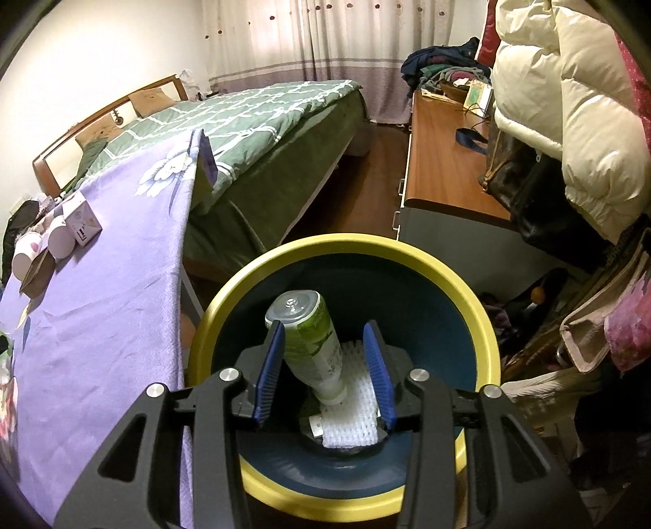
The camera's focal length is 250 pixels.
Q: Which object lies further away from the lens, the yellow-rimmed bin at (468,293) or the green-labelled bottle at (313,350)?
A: the green-labelled bottle
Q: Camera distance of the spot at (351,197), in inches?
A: 61.1 inches
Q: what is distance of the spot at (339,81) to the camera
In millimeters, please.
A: 1591 millimeters
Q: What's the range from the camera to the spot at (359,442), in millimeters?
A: 236 millimeters
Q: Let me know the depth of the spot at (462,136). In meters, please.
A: 0.670 meters
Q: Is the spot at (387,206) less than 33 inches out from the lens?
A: no
